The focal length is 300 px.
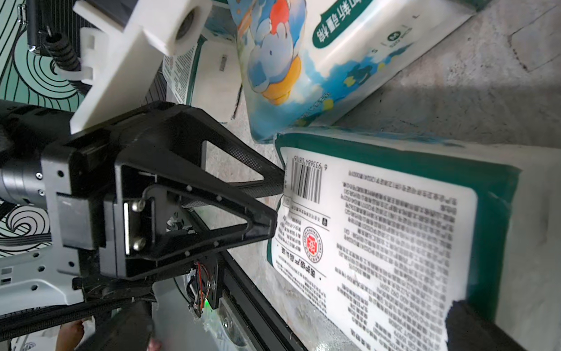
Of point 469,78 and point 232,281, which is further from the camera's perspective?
point 232,281

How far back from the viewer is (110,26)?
0.461 ft

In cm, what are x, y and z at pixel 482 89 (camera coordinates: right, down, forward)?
(9.9, -4.0, 14.1)

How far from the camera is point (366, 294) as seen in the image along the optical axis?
133 millimetres

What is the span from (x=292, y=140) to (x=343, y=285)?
0.08m

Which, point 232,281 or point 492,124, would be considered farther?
point 232,281

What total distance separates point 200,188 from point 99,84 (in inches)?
2.71

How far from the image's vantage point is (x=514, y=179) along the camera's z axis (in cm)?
8.7

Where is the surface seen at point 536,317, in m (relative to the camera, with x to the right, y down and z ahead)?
(0.092, 0.047, 0.110)

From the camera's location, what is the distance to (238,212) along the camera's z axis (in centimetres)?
16.0

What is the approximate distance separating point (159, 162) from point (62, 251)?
0.06 m

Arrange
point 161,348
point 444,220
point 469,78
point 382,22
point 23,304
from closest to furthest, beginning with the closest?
point 444,220 → point 382,22 → point 469,78 → point 23,304 → point 161,348

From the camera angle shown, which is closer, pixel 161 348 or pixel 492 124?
pixel 492 124

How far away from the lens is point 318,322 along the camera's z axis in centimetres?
25.0

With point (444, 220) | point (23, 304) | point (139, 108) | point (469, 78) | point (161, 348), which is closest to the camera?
point (444, 220)

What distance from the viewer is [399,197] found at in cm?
11.6

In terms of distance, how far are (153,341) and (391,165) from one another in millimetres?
736

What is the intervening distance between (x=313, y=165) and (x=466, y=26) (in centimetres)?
10.2

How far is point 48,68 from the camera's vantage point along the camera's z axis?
0.56m

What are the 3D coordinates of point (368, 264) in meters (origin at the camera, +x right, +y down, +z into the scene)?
(0.038, 0.034, 0.130)

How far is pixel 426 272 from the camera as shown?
0.355 feet

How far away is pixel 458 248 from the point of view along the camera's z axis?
0.10 meters
